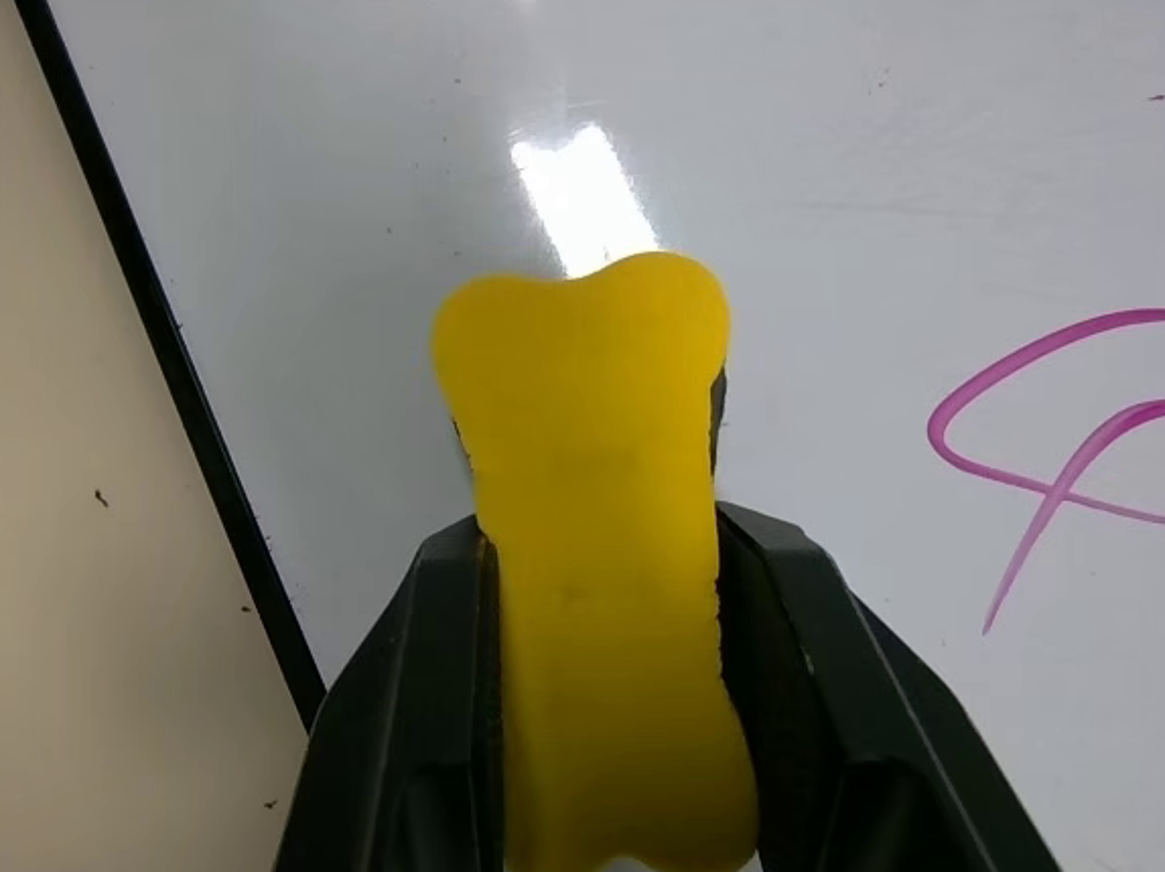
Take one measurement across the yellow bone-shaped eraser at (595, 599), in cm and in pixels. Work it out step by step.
Physical size ≈ 6.0 cm
Opposite edges: (578, 279), (610, 860)
Size in pixels = √((610 - 578)² + (860 - 279)²) = 582 px
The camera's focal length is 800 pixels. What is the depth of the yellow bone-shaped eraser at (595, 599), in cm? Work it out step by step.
Distance = focal length × physical size / size in pixels = 800 × 6.0 / 582 = 8.2 cm
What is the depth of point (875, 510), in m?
0.12
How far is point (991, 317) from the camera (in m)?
0.12
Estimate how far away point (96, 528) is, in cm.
12.1
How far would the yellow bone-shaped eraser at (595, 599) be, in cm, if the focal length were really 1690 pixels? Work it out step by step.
Distance = focal length × physical size / size in pixels = 1690 × 6.0 / 582 = 17.4 cm
